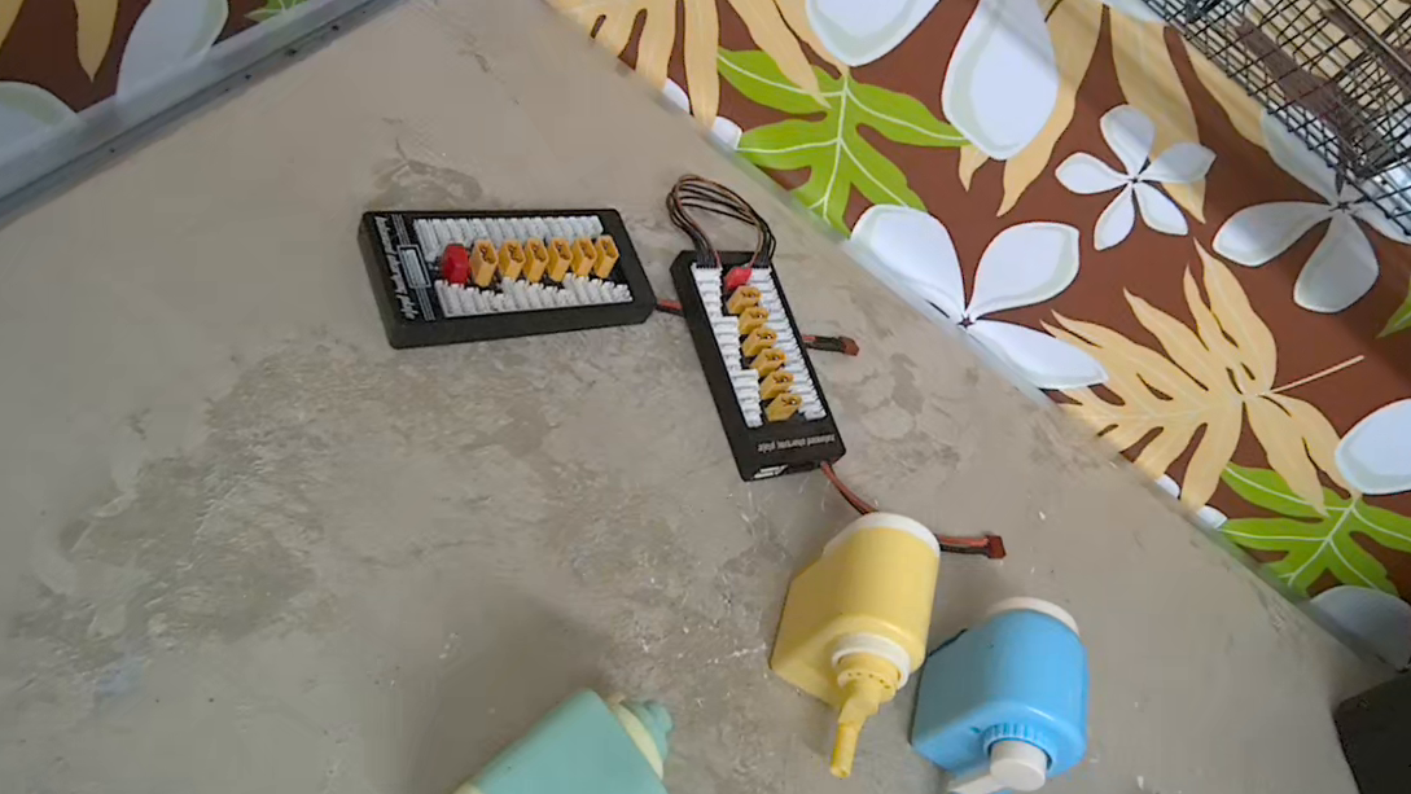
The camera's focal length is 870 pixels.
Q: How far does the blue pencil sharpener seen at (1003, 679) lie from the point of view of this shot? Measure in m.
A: 0.419
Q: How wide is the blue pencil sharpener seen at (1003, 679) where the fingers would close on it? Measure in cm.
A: 9.6
